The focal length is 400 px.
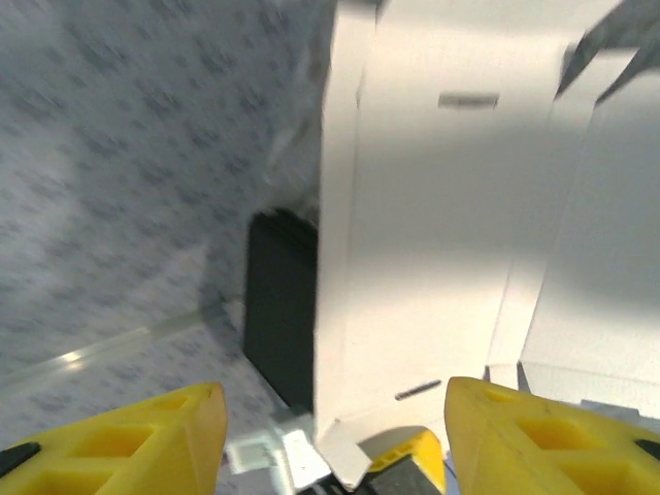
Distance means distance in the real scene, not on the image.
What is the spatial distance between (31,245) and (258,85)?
1.259 ft

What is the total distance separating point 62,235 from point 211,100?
286mm

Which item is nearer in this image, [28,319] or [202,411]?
[202,411]

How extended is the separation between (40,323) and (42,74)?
452mm

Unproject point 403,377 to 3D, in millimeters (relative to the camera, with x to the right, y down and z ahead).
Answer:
(49, 88, 272)

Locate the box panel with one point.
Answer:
(443, 237)

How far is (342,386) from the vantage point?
0.247 meters

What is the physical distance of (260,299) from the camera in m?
0.642

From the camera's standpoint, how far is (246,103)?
577 millimetres

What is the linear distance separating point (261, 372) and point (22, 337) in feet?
1.331

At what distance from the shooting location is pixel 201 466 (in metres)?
0.080

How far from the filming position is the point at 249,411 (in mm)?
850

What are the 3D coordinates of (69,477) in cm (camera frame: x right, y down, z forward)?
(-3.9, 3.4, 5.9)

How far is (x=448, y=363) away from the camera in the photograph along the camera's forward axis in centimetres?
28.9

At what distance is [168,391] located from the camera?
821 mm

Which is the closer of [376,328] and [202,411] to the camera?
[202,411]

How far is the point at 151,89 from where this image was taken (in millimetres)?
478

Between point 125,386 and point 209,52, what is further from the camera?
point 125,386

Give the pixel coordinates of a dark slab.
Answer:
[278, 309]
